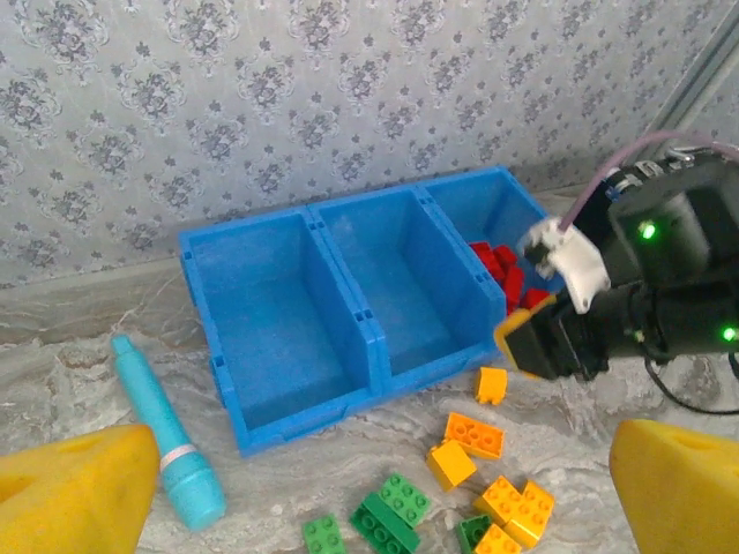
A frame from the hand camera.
### Relative to the teal tube, is steering to the left a move toward or away from it?
Toward

### To widen the gap between the orange lego seen at (480, 439) and the teal tube by nudging only the teal tube, which side of the teal tube do you touch, left or right, in the camera's view?
Right

